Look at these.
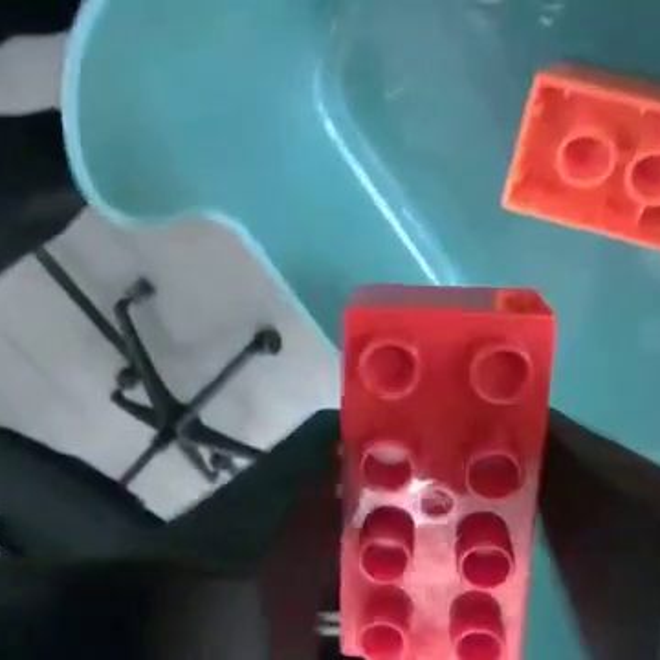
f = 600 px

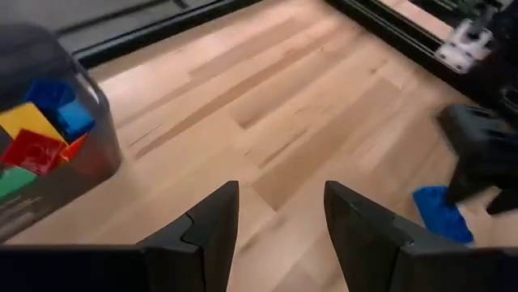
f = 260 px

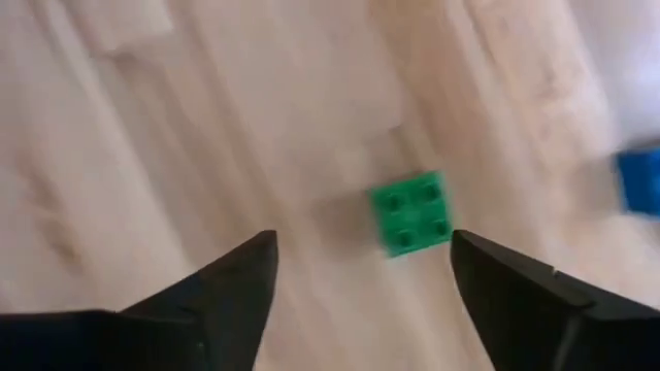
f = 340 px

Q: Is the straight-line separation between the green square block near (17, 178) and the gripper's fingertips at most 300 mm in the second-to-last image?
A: yes
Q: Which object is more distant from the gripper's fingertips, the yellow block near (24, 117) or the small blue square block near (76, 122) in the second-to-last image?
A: yellow block
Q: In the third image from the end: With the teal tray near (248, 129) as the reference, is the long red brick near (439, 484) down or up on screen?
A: down
